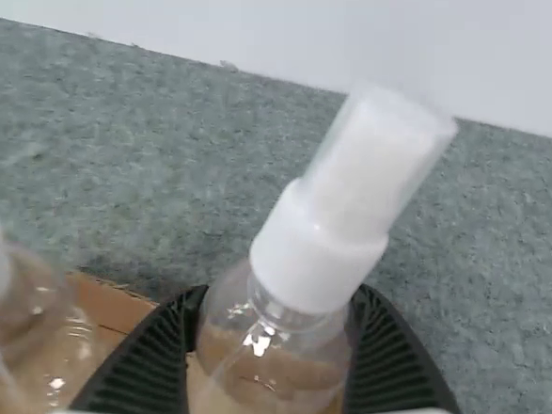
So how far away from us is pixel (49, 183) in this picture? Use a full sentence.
Pixel (49, 183) lies at roughly 27.1 centimeters from the camera.
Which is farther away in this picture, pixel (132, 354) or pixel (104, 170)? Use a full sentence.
Of pixel (132, 354) and pixel (104, 170), the one sitting further away is pixel (104, 170).
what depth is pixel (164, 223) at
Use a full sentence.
The image puts pixel (164, 223) at a depth of 27.1 centimeters.
